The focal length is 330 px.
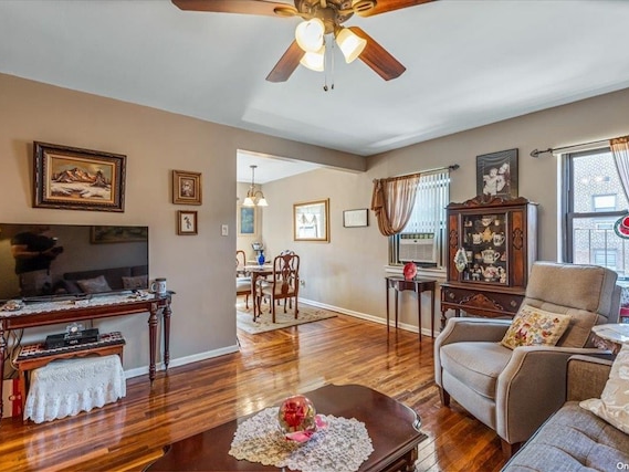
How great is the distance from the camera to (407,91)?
279cm

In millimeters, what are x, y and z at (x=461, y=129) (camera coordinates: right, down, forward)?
(1689, -1216, 3742)

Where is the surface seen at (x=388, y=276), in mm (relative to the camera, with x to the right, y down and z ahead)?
(1007, 554, 4450)

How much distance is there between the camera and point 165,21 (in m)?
1.93

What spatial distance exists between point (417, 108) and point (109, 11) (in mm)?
2504

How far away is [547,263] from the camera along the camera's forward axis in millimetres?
2438

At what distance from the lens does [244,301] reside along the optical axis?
628 centimetres

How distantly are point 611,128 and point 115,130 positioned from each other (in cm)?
427

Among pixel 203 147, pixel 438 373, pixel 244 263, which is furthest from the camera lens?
pixel 244 263

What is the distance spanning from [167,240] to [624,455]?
11.0 feet

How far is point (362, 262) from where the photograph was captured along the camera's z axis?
5072 millimetres

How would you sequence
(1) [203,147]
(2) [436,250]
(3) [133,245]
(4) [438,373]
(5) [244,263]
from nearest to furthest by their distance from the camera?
(4) [438,373] < (3) [133,245] < (1) [203,147] < (2) [436,250] < (5) [244,263]

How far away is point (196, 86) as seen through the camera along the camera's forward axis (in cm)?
273

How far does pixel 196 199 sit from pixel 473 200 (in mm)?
2826

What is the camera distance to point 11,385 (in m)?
2.35

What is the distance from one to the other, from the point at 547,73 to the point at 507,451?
8.52ft

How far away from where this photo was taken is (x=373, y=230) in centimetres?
489

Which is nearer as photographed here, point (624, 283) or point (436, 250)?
point (624, 283)

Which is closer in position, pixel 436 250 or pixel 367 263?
pixel 436 250

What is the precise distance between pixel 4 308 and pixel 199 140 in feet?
6.75

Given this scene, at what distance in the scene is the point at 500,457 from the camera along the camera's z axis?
1805mm

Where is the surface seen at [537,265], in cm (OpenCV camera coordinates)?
(172, 23, 249)
